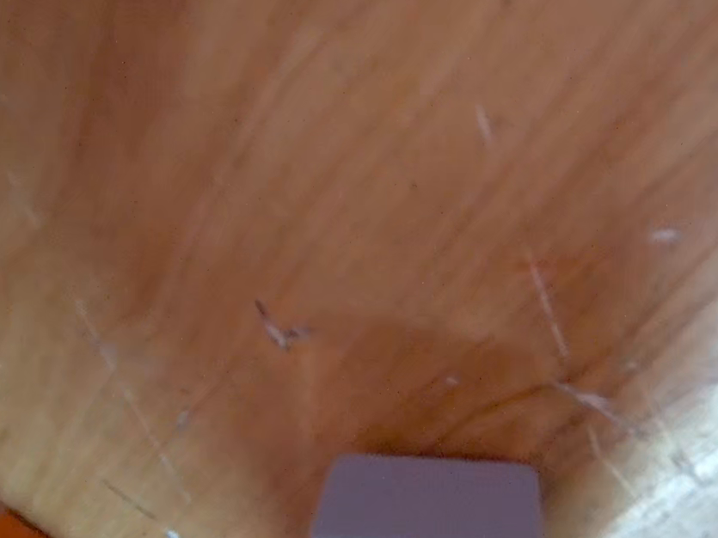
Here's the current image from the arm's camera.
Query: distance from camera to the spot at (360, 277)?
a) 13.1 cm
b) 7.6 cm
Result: b
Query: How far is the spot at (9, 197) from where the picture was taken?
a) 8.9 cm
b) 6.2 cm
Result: a
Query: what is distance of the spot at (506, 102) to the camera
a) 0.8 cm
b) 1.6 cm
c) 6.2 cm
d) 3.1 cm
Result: c
